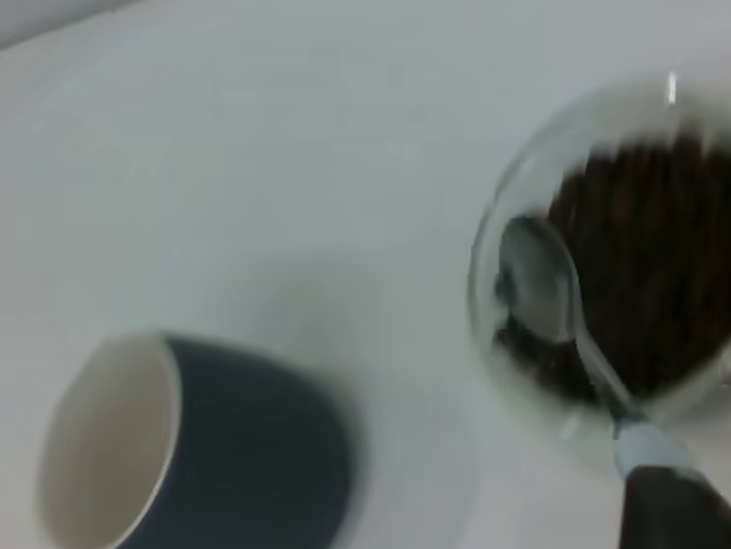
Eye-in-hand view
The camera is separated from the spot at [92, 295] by fifty-five centimetres.
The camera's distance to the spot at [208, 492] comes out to thirty-four centimetres.
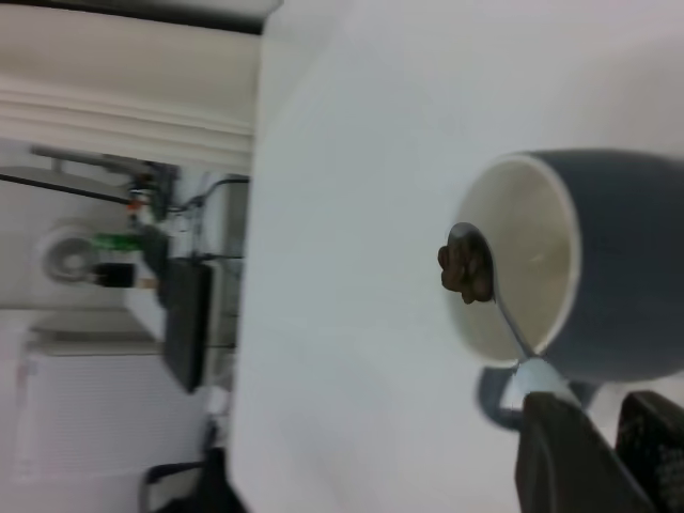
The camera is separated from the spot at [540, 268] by twenty-five centimetres.
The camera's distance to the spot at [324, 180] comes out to sixty-one centimetres.
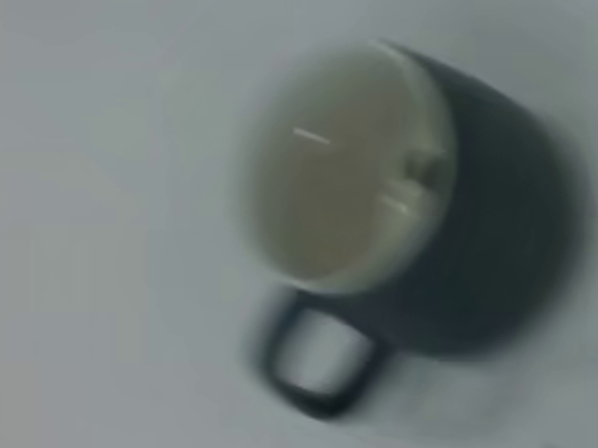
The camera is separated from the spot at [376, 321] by forty-two centimetres.
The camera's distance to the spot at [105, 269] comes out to fifty-nine centimetres.
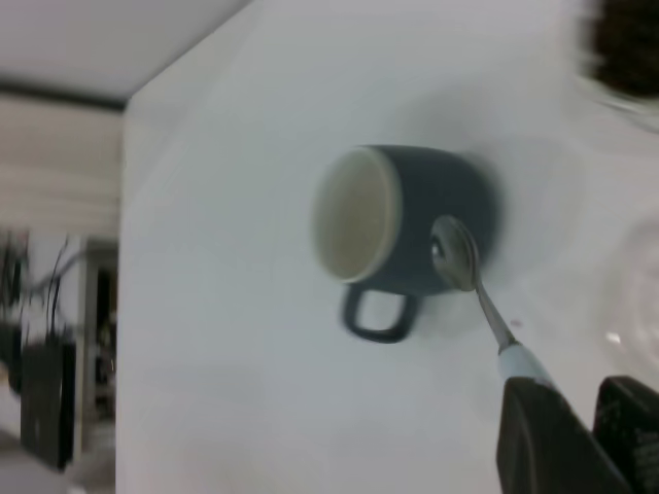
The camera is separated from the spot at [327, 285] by fifty centimetres.
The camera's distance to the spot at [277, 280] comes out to fifty-six centimetres.
